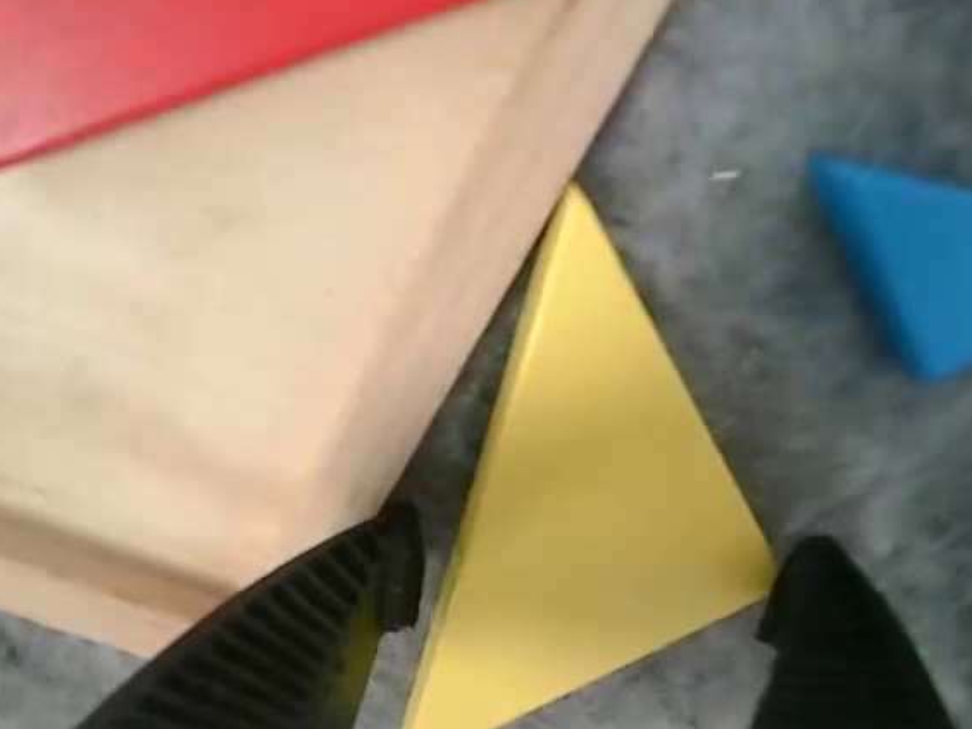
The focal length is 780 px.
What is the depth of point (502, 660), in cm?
12.0
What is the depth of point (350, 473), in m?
0.12
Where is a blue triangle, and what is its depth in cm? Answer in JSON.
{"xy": [915, 261], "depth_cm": 9.7}
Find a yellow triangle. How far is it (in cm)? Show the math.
Location: (598, 485)
Endpoints: (476, 472), (772, 557)
Size in the image = √((772 − 476)² + (557 − 472)²) = 308 px
Real size ≈ 4.7 cm
Depth = focal length × real size ÷ size in the image = 780 × 4.7 ÷ 308 = 11.9 cm
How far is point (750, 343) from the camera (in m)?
0.11
